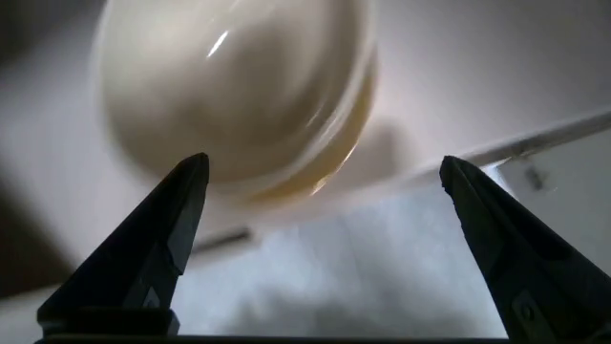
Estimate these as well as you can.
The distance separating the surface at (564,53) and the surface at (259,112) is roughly 19 cm.
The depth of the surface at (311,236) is 63 cm.
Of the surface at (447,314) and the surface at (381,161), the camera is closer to the surface at (381,161).
